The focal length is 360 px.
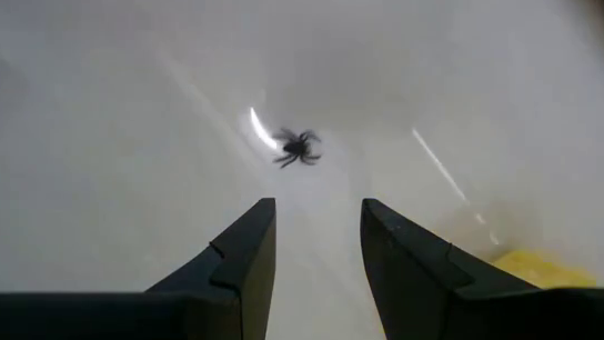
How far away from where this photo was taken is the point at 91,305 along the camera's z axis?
0.035 m

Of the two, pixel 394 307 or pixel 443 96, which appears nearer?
pixel 394 307

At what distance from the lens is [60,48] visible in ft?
0.809

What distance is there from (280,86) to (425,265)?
0.191 m

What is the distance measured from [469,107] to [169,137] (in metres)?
0.205

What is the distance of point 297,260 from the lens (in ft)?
0.898

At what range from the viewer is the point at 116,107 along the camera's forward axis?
0.834ft

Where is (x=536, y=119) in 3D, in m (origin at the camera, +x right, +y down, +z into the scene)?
(0.151, -0.033, 0.234)

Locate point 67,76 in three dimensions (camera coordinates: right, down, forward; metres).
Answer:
(-0.169, -0.067, 0.251)

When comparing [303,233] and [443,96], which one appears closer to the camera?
[443,96]

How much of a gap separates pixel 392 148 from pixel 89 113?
21.8 centimetres

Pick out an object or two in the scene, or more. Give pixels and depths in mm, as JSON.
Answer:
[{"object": "spider", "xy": [297, 148], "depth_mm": 251}]

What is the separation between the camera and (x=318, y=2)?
0.741ft

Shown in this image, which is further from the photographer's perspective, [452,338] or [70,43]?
[70,43]

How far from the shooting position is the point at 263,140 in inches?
9.91

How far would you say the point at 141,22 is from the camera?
0.780 ft

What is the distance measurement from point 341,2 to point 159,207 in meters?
0.194

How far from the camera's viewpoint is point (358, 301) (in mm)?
279
